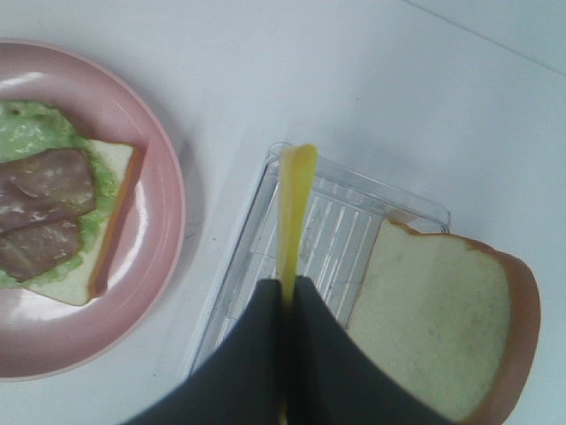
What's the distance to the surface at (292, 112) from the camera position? 32.9 cm.
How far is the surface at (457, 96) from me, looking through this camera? 35.1 cm.
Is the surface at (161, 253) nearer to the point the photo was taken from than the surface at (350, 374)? No.
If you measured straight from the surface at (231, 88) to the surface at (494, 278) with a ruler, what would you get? 21.2 cm.
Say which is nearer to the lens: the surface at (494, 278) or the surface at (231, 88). The surface at (494, 278).
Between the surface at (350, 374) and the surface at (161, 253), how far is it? 24.6 cm.
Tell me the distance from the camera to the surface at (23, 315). 29.4 cm.
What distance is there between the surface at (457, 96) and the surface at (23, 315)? 35.1 cm.
